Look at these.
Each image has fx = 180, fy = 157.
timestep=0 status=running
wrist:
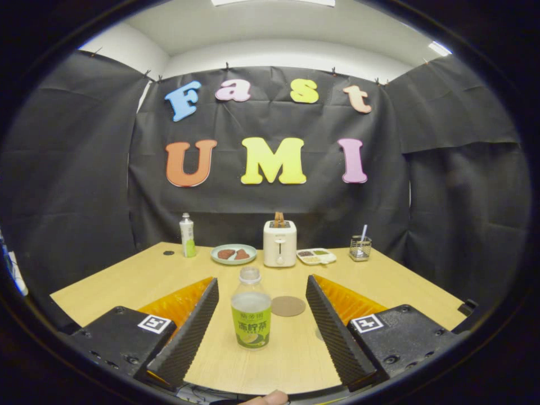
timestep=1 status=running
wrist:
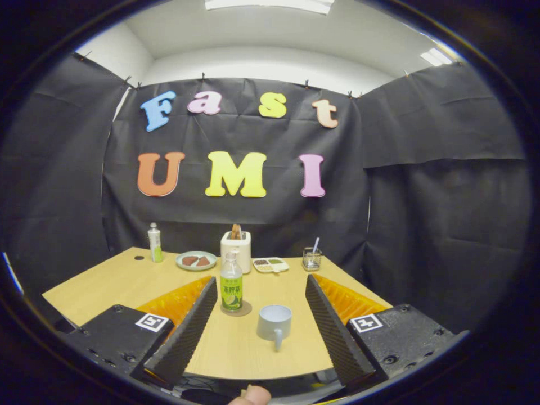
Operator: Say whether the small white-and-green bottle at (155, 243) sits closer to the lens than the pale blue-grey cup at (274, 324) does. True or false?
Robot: False
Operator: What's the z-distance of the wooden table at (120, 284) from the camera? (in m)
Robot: About 0.407 m
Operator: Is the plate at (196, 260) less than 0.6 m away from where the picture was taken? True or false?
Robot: False
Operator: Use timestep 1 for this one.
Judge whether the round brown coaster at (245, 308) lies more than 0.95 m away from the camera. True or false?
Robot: False
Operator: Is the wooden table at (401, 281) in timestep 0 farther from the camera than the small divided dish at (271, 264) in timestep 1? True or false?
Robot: False
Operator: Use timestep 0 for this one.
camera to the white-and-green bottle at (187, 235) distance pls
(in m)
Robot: About 0.700 m
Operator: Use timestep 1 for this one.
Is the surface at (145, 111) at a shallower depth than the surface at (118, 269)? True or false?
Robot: False
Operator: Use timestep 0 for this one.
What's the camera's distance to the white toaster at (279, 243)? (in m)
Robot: About 0.643 m
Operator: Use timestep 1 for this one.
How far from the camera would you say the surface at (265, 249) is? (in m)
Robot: About 1.009 m
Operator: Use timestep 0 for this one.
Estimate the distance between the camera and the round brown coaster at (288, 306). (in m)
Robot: About 0.379 m
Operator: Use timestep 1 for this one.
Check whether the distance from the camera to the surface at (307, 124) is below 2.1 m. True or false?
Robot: True
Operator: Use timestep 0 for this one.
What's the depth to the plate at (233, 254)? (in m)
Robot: About 0.745 m
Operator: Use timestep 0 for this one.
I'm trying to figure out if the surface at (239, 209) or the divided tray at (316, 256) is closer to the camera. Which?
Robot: The divided tray at (316, 256)
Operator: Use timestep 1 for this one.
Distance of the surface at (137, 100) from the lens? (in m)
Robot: About 0.849 m
